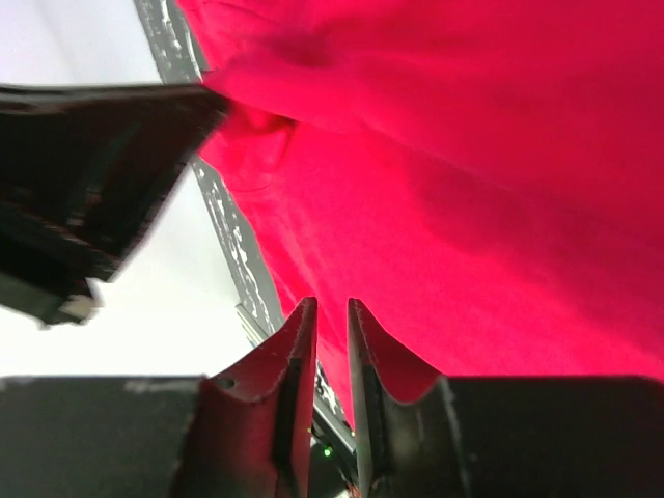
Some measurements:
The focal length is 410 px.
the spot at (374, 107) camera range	15 centimeters.
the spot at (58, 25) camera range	42 centimeters.
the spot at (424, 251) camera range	18 centimeters.
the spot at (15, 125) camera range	12 centimeters.
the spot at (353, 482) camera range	47 centimeters.
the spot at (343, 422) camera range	44 centimeters.
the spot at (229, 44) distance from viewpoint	23 centimeters.
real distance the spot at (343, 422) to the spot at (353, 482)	10 centimeters.
